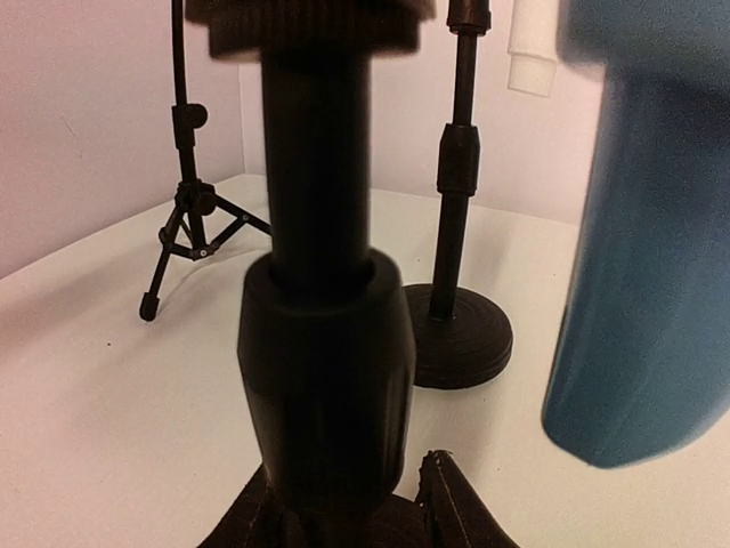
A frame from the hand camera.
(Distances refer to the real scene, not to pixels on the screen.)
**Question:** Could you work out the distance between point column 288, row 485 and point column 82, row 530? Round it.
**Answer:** 17 cm.

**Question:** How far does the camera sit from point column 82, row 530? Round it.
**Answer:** 13 cm.

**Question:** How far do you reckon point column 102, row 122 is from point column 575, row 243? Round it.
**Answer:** 66 cm.

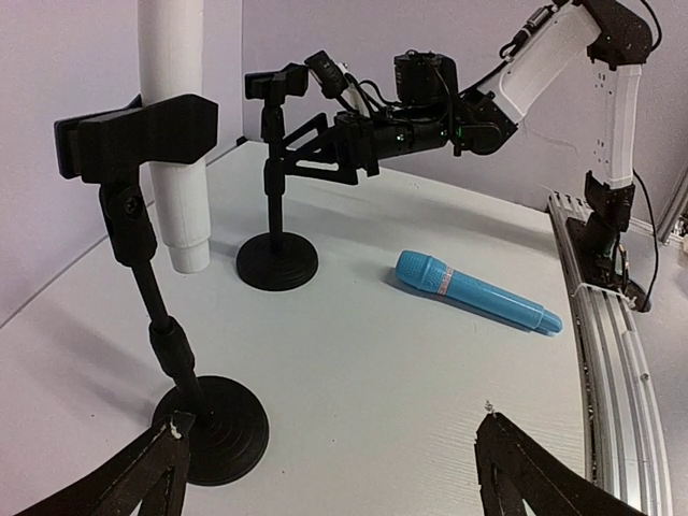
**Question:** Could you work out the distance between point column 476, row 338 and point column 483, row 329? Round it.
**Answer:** 2 cm.

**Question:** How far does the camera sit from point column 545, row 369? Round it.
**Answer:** 37 cm.

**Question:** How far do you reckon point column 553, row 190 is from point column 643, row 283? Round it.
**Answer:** 29 cm.

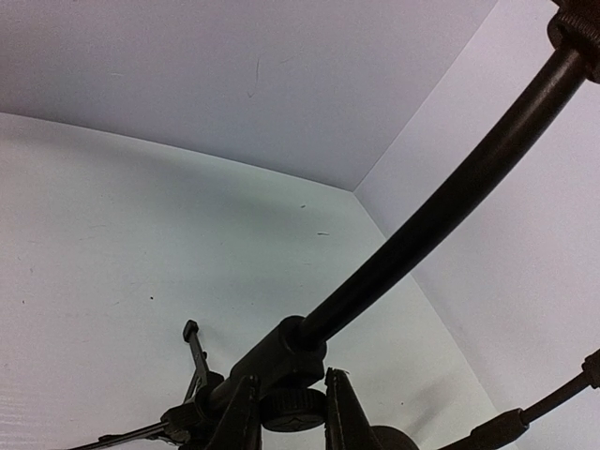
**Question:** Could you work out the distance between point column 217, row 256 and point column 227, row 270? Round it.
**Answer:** 2 cm.

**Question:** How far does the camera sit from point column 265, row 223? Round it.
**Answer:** 44 cm.

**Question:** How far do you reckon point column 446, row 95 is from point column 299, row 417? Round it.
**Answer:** 66 cm.

